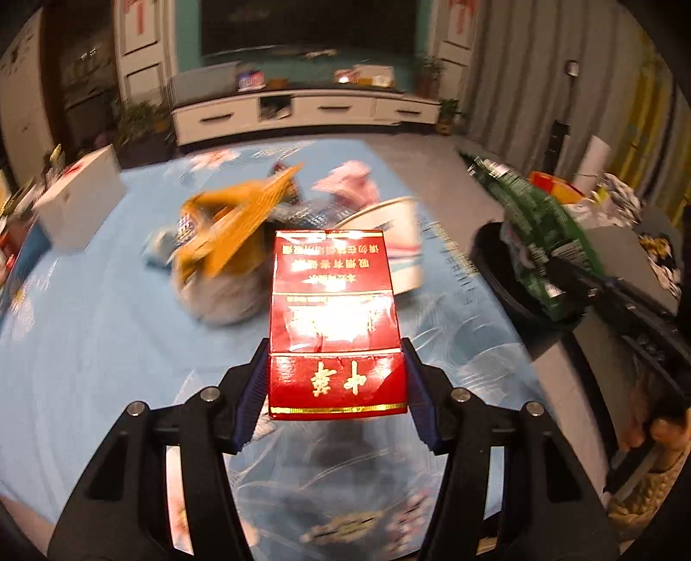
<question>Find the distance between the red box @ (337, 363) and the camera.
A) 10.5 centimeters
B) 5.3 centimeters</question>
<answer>A) 10.5 centimeters</answer>
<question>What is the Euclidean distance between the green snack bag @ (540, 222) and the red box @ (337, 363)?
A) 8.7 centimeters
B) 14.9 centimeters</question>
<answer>B) 14.9 centimeters</answer>
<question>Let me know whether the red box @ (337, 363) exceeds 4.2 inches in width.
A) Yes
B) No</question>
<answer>B) No</answer>
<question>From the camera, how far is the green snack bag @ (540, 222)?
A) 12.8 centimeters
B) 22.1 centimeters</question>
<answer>A) 12.8 centimeters</answer>
